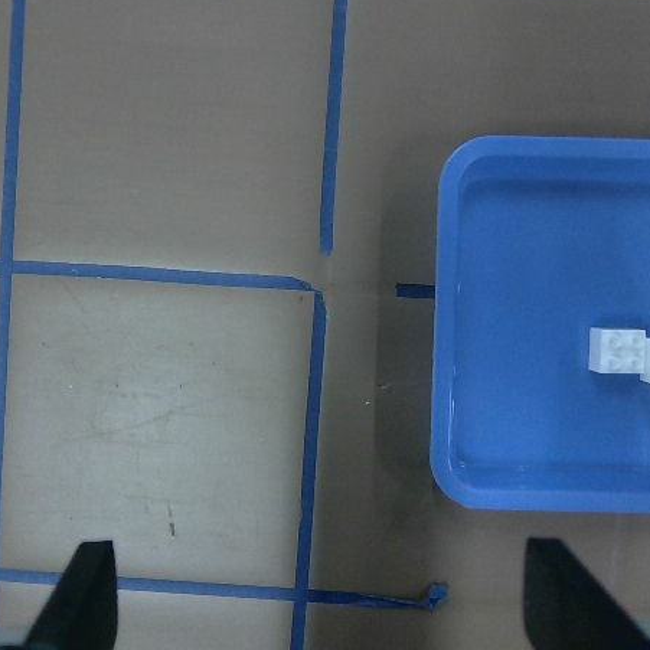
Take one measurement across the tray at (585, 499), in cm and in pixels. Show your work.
Real size: about 26.6 cm
Edges: (578, 510), (586, 138)
Size in the image = sqrt((586 - 578)^2 + (510 - 138)^2) = 372 px
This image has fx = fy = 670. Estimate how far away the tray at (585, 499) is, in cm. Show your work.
Depth = focal length * real size / size in the image = 670 * 26.6 / 372 = 47.9 cm
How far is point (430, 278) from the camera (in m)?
0.51
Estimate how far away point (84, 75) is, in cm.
50.7
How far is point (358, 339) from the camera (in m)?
0.51
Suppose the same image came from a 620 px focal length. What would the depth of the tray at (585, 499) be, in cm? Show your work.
Depth = focal length * real size / size in the image = 620 * 26.6 / 372 = 44.3 cm
